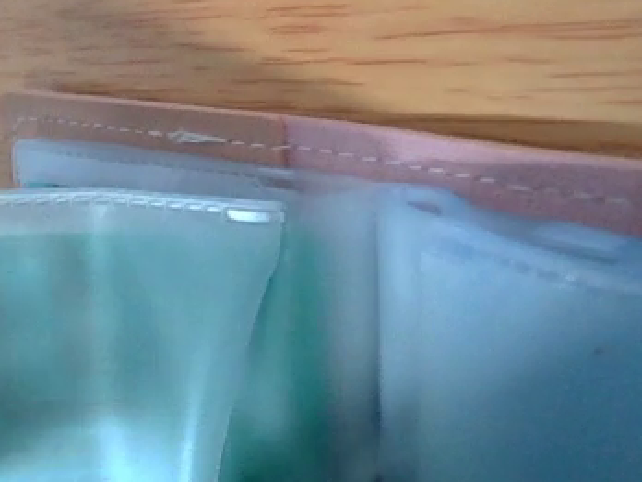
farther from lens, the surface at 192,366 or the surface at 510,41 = The surface at 192,366.
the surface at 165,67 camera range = 9.9 cm.
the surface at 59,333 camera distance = 10.0 cm.
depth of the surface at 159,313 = 9.2 cm.
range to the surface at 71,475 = 11.0 cm.
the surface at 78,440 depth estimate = 10.6 cm.
